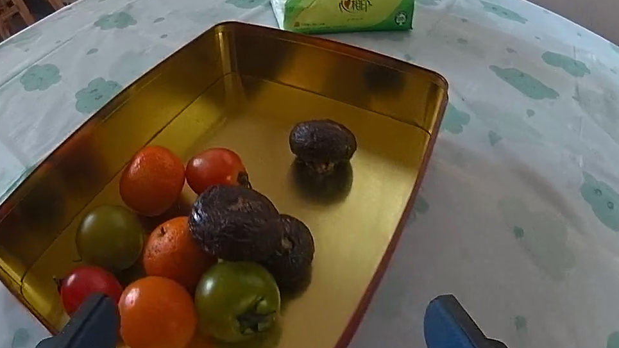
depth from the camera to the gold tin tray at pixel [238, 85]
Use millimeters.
~302 millimeters

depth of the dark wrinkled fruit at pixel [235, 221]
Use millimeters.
~165 millimeters

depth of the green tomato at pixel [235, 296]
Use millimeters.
~156 millimeters

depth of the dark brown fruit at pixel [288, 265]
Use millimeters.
~179 millimeters

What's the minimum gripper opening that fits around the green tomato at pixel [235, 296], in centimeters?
~3.6 centimeters

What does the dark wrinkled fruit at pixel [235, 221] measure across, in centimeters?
~4.0 centimeters

